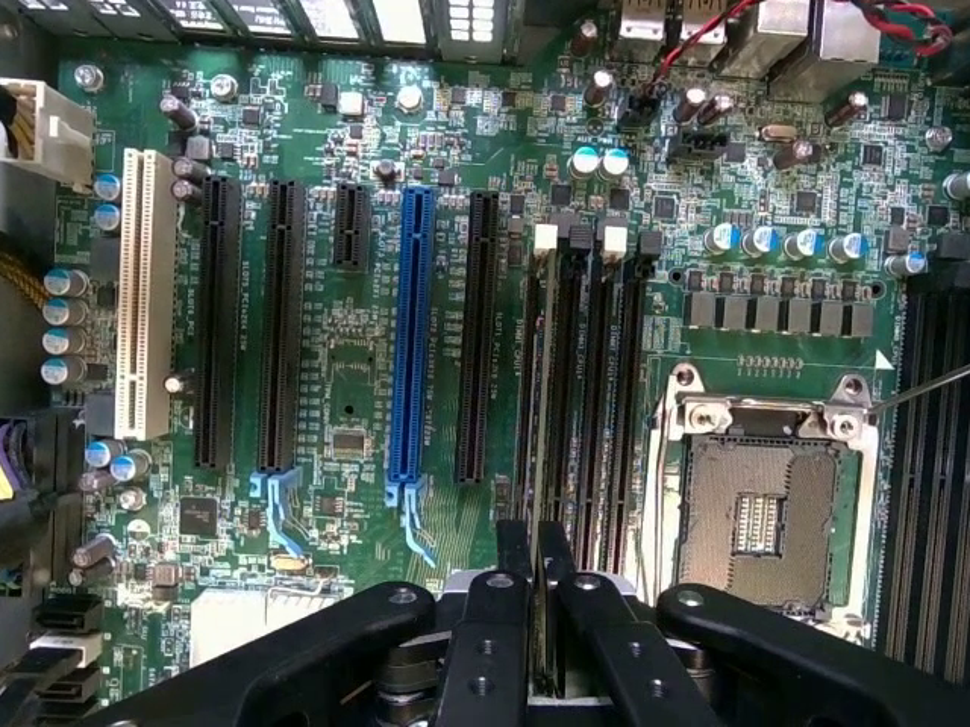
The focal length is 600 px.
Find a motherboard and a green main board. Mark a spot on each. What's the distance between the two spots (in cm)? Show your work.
Motherboard: at (409, 303), depth ≈ 18.2 cm
Green main board: at (503, 147), depth ≈ 18.8 cm
Difference across the image ≈ 5.8 cm
Depth difference = 18.8 − 18.2 = 0.6 cm
Straight-line distance = √(difference across the image² + depth difference²) = √(5.8² + 0.6²) = 5.8 cm
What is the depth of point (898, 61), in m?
0.187
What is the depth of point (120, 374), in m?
0.174
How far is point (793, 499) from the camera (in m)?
0.193
